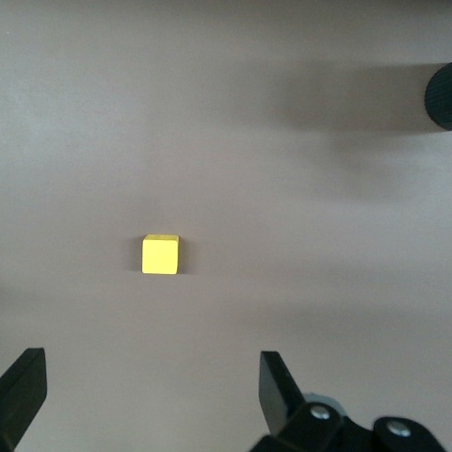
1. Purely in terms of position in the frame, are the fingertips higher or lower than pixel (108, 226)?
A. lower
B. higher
A.
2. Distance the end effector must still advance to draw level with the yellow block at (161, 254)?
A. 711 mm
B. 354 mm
B.
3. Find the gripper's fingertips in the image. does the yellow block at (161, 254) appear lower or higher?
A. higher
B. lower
A.
